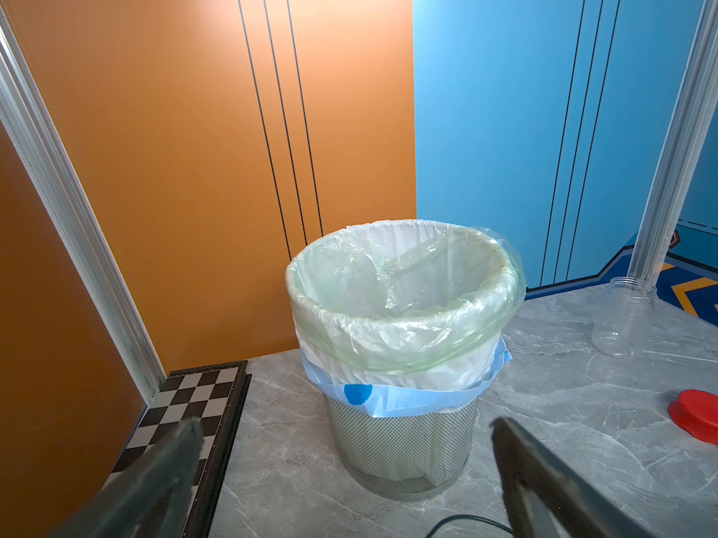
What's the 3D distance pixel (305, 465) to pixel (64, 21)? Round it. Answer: 70 centimeters.
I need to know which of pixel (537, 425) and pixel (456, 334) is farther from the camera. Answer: Pixel (537, 425).
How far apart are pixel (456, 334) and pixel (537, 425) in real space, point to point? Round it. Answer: 34 centimeters.
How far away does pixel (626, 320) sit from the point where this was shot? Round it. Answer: 55 centimeters.
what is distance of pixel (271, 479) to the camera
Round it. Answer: 44 centimeters.
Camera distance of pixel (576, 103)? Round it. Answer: 62 centimeters.
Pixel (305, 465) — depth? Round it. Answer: 46 centimeters.
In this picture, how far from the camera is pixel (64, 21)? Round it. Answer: 41 centimeters.
